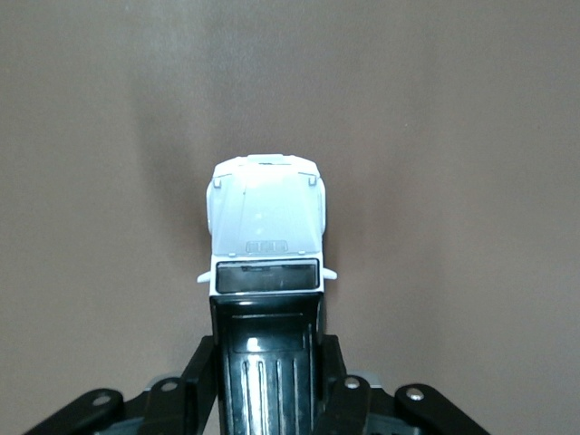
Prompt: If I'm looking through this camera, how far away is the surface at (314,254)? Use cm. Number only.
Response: 14.6

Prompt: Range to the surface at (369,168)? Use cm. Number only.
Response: 17.3

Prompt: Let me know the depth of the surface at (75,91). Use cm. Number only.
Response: 15.7

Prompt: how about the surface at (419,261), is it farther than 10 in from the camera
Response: No

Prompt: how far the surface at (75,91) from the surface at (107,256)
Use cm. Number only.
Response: 7.7

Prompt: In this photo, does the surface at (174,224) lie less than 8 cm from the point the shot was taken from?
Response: No

